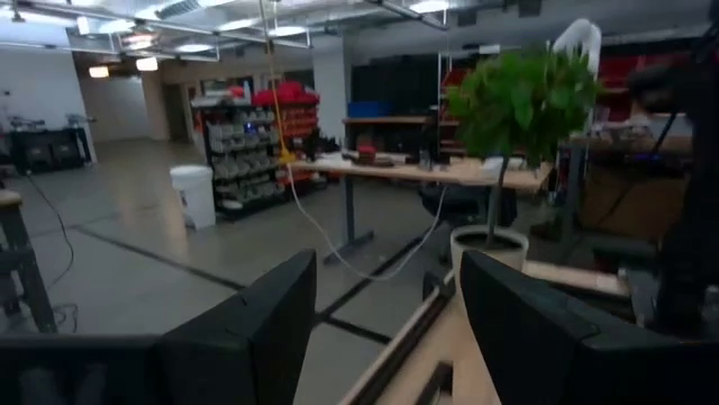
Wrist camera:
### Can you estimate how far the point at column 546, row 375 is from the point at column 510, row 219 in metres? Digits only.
2.96

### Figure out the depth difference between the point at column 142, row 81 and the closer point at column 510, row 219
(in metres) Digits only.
3.25

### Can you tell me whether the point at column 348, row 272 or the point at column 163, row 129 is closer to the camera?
point at column 348, row 272

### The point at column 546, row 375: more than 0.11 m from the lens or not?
no

